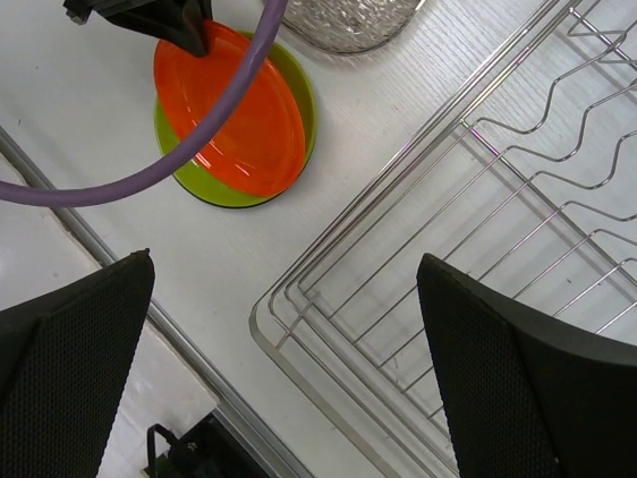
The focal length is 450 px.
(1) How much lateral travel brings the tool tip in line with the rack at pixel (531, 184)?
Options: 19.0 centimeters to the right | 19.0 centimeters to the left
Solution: 19.0 centimeters to the right
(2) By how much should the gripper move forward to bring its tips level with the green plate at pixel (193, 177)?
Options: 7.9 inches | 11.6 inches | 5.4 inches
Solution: 7.9 inches
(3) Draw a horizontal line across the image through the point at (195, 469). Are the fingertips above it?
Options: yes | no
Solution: yes
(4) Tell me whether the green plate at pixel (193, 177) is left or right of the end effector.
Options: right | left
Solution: left
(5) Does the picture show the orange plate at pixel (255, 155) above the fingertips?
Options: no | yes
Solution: yes
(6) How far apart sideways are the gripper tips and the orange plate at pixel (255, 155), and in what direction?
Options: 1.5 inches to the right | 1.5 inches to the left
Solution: 1.5 inches to the left
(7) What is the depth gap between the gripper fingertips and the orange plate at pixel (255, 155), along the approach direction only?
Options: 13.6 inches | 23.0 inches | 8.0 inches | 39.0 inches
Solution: 8.0 inches
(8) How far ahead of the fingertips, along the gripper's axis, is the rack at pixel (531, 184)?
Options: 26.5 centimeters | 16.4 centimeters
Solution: 16.4 centimeters
